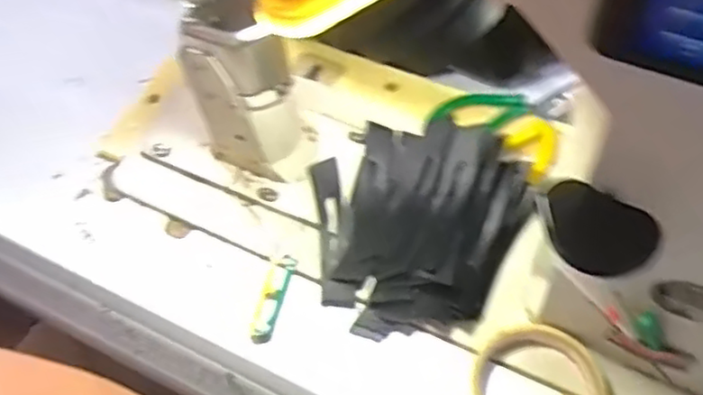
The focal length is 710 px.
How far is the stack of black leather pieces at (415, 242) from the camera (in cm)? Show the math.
Edge pixels: (376, 123), (376, 341)
Real size ~ 17.6 cm
Size in the image = 341 - 123 = 218 px
Distance = focal length * real size / size in the image = 710 * 17.6 / 218 = 57.3 cm
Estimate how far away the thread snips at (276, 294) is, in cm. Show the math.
Edge pixels: (286, 255), (255, 343)
Real size ~ 7.4 cm
Size in the image = sqrt((286 - 255)**2 + (343 - 255)**2) = 93 px
Distance = focal length * real size / size in the image = 710 * 7.4 / 93 = 56.5 cm
